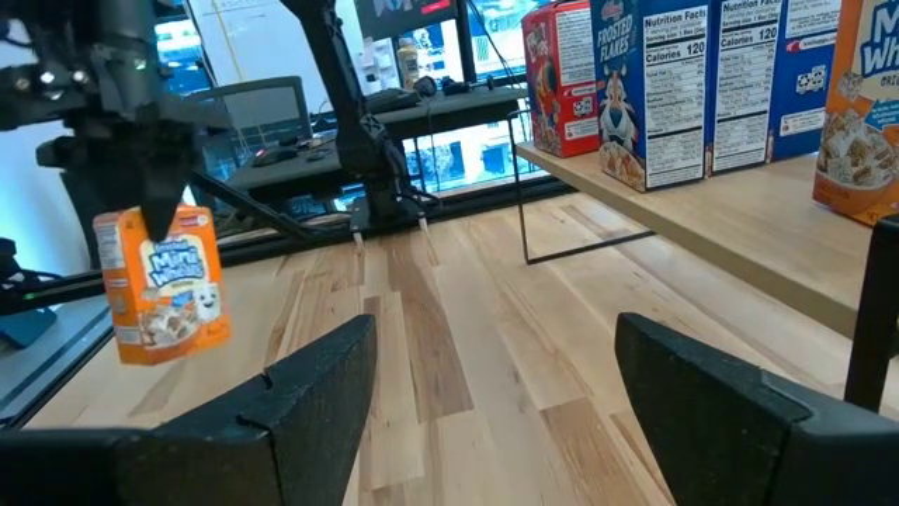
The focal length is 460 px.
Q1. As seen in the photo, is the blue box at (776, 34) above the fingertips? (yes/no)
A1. yes

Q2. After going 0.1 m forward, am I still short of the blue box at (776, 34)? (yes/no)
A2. yes

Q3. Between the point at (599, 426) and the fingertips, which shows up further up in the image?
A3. the fingertips

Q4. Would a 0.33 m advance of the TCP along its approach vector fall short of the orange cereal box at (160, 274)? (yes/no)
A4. no

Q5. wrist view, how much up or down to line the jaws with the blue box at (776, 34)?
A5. up: 0.083 m

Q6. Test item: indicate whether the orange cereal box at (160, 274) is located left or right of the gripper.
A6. left

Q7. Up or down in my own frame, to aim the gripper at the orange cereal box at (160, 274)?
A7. down

